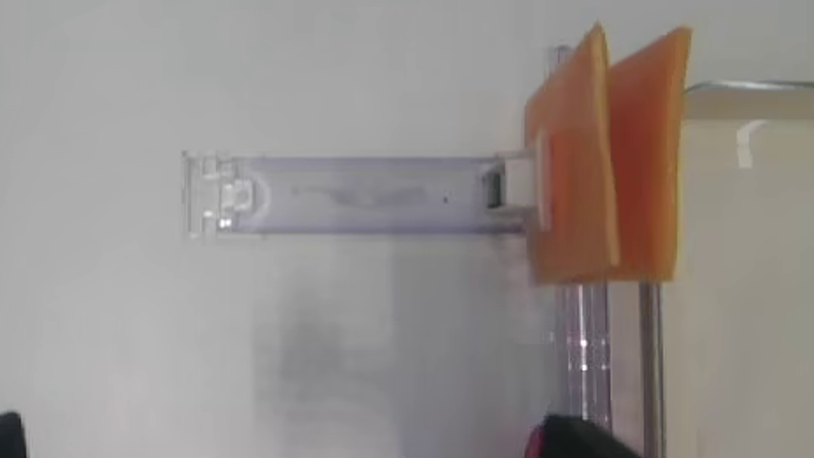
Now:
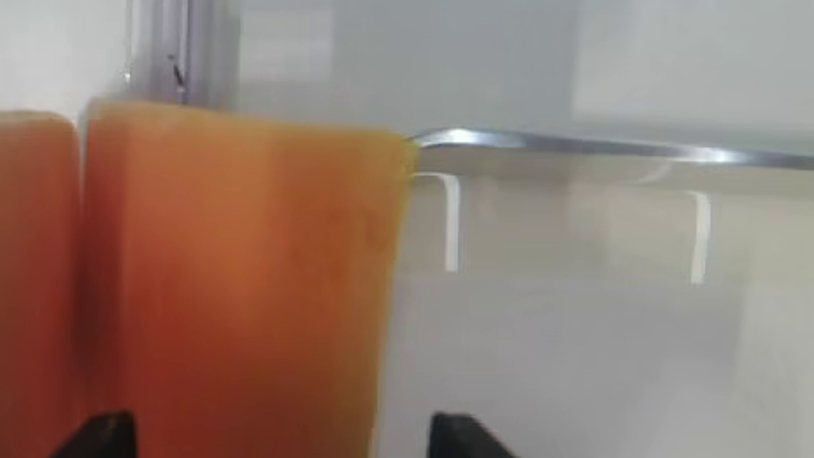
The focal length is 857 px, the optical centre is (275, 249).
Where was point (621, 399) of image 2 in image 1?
[800, 224]
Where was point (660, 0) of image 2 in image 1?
[779, 32]
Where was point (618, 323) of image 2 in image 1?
[790, 185]
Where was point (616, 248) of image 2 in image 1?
[781, 148]
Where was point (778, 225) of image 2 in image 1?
out of view
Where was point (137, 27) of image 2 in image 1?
[545, 62]
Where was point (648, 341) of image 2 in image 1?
[806, 193]
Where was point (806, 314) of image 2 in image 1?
out of view
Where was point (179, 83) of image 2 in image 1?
hidden
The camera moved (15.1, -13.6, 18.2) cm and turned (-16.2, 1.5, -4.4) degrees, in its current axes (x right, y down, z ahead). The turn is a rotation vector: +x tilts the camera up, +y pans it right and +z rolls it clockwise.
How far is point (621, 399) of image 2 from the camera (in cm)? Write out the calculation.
In image 1: (800, 224)
Lens distortion: small
Corrected for the turn = (800, 224) rotated by (16.2, -1.5, 4.4) degrees = (801, 17)
Parallax in y = 17 - 399 = -382 px
Pixels from centre = 17 - 249 = -232 px
Depth = (focal length * move down - pixels from centre * move ahead) / parallax = (857 * (-13.6) - (-232) * 18.2) / (-382) = (-11655.2 - (-4222.4)) / (-382) = -7432.8 / (-382) = 19.5 cm
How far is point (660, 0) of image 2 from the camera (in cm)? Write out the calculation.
In image 1: (779, 32)
Lens distortion: small
Corrected for the turn = (779, 32) rotated by (16.2, -1.5, 4.4) degrees = (831, -202)
Parallax in y = -202 - 0 = -202 px
Pixels from centre = -202 - 249 = -451 px
Depth = (focal length * move down - pixels from centre * move ahead) / parallax = (857 * (-13.6) - (-451) * 18.2) / (-202) = (-11655.2 - (-8208.2)) / (-202) = -3447 / (-202) = 17.1 cm
